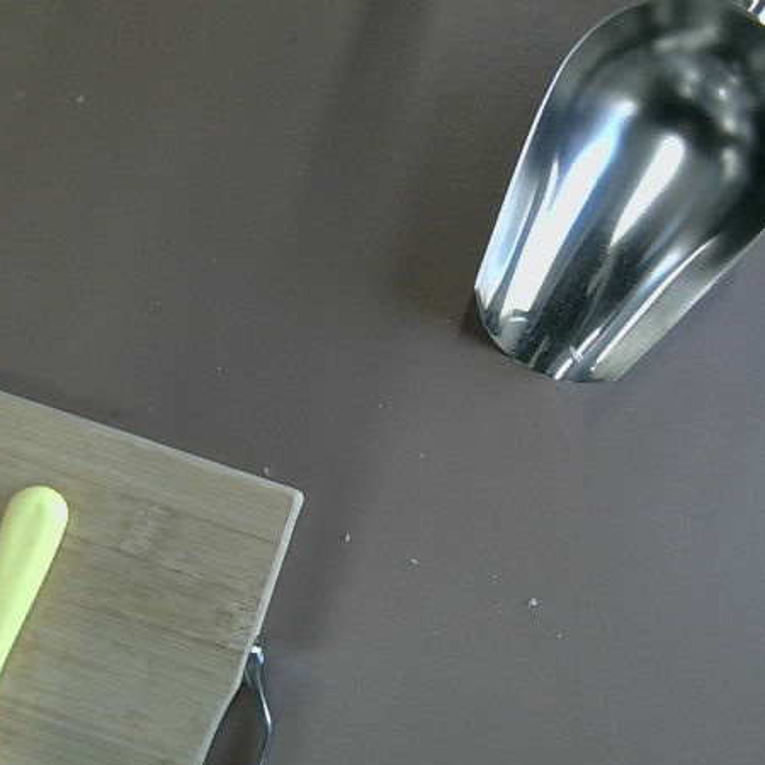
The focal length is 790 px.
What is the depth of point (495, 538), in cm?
32.5
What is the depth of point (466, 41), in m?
0.33
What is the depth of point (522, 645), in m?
0.33
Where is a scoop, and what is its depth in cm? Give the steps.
Location: (668, 145)
Edge pixels: (533, 123), (757, 235)
Apparent size = √((757 − 533)² + (235 − 123)²) = 250 px
Real size ≈ 9.4 cm
Distance from the camera = focal length × real size / apparent size = 790 × 9.4 / 250 = 29.7 cm
